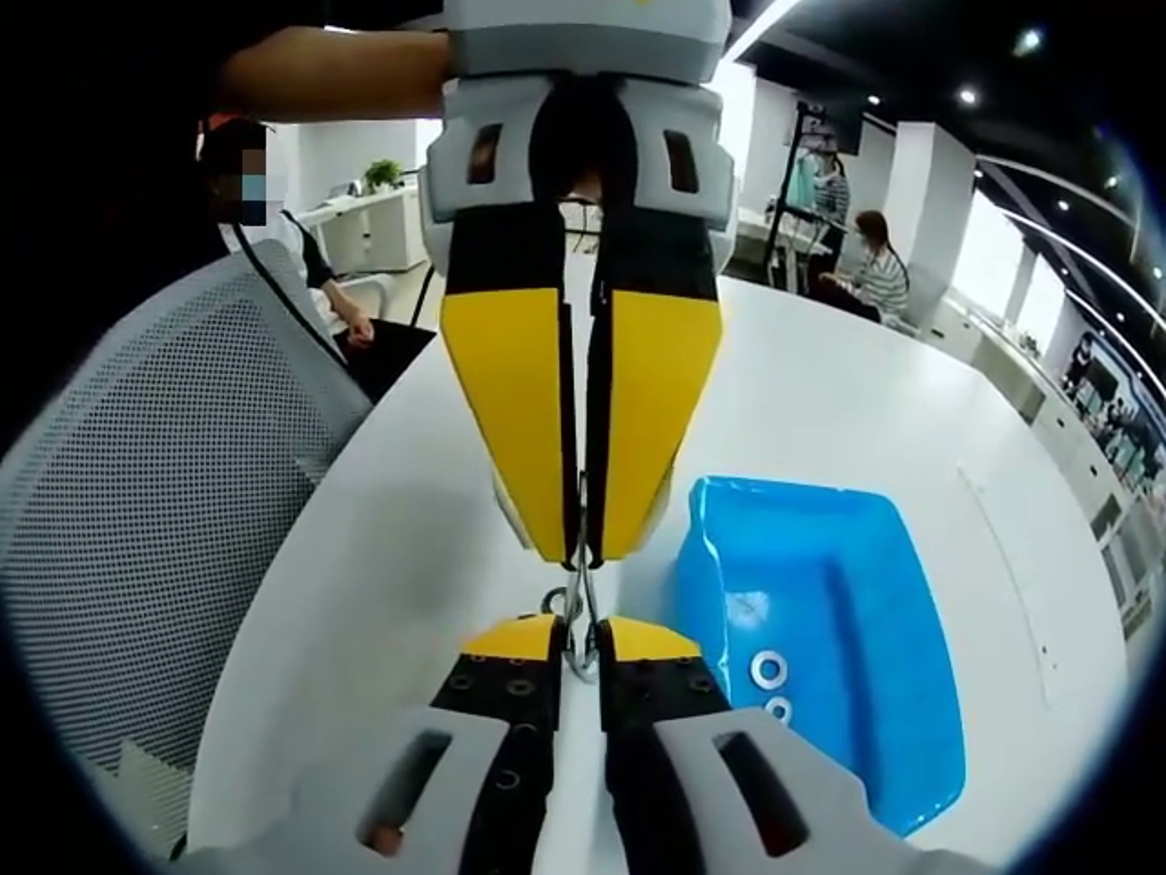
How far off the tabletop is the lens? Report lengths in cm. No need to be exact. 17 cm
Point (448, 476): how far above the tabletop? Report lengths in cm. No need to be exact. 0 cm
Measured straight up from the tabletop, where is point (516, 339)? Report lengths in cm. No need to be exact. 14 cm
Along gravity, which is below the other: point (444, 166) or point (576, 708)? point (576, 708)
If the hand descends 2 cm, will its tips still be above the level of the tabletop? yes
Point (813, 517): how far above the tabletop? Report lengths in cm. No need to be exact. 4 cm
